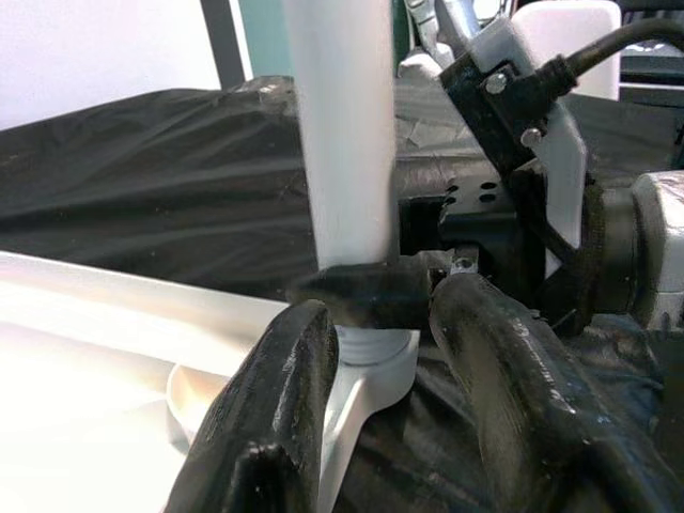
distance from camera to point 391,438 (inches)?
7.9 inches
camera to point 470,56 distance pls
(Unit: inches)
5.0 inches
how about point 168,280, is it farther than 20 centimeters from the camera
Yes
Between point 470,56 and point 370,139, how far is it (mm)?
41 millimeters
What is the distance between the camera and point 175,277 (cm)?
28.8 centimeters
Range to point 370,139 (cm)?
15.0 centimeters
